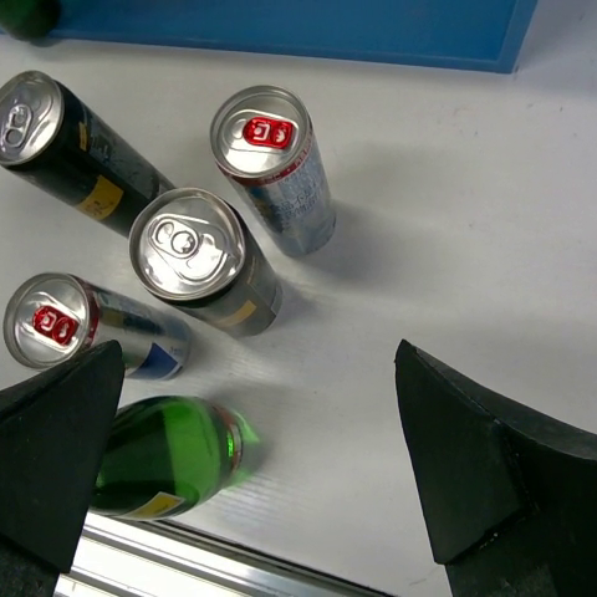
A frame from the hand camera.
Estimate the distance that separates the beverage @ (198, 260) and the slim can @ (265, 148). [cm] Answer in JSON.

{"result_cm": 6.8}

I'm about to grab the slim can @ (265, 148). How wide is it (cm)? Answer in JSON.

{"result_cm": 4.8}

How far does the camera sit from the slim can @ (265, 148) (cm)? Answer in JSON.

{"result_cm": 24.1}

